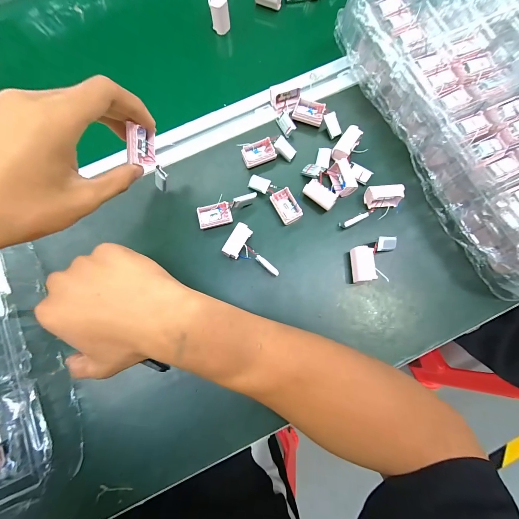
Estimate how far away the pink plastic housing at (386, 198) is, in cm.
28.0
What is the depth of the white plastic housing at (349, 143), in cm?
29.1
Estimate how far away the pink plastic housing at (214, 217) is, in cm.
28.4
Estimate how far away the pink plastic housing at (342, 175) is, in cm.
28.5
